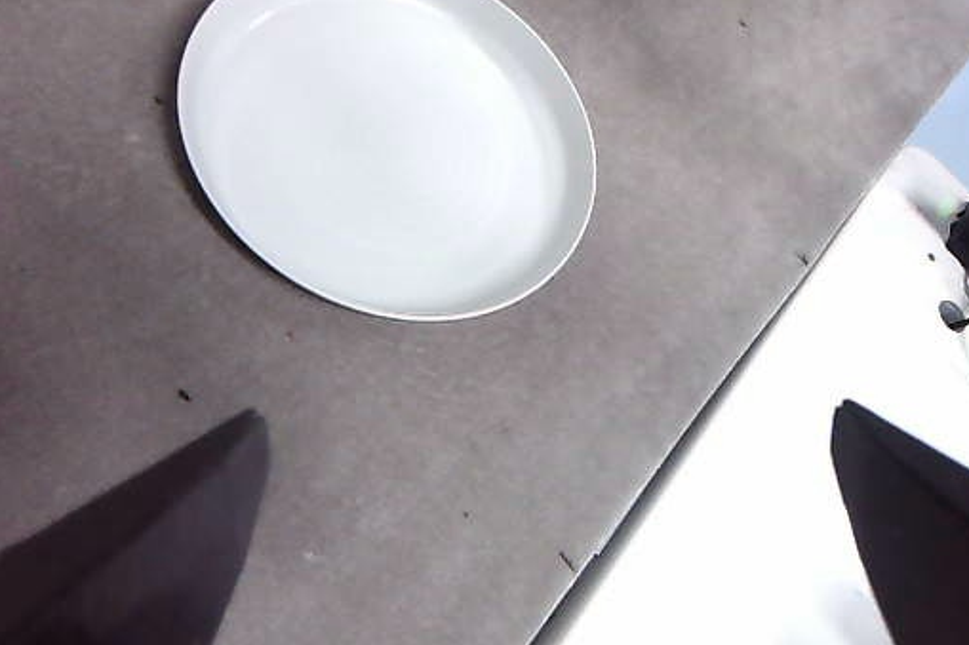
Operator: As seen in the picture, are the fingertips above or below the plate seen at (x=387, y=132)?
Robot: below
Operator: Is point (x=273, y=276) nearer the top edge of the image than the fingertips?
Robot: yes
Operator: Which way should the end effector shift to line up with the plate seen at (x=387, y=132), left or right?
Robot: left
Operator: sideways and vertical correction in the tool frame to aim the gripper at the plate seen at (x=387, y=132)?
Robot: 8 cm left, then 3 cm down
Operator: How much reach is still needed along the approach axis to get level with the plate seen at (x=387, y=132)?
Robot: 28 cm
